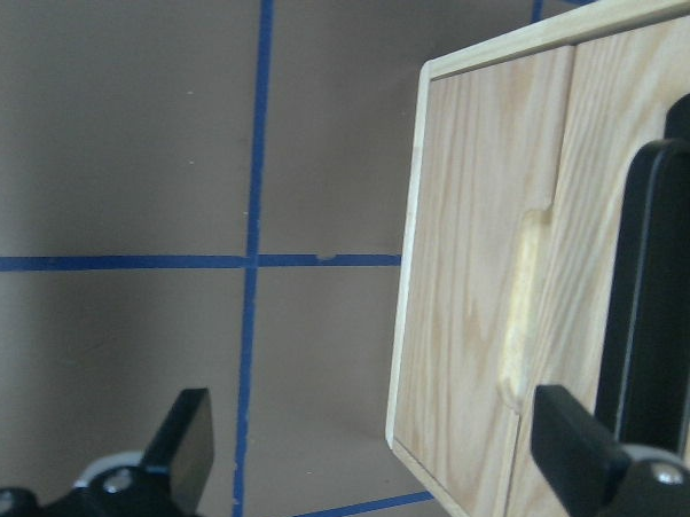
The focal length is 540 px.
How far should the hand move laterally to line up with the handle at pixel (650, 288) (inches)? right 5 inches
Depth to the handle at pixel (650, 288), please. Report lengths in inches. around 8 inches
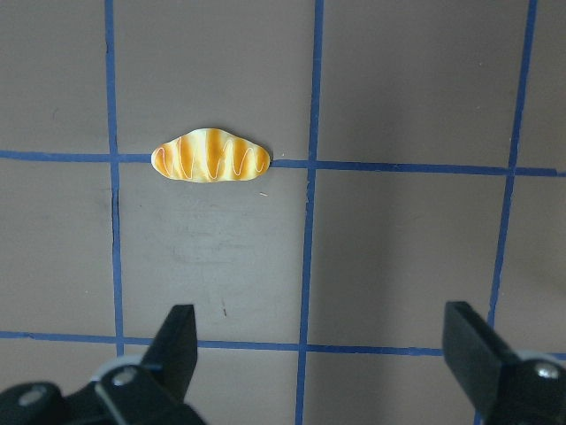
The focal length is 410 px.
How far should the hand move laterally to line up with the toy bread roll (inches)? left 4 inches
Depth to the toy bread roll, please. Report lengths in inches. around 19 inches
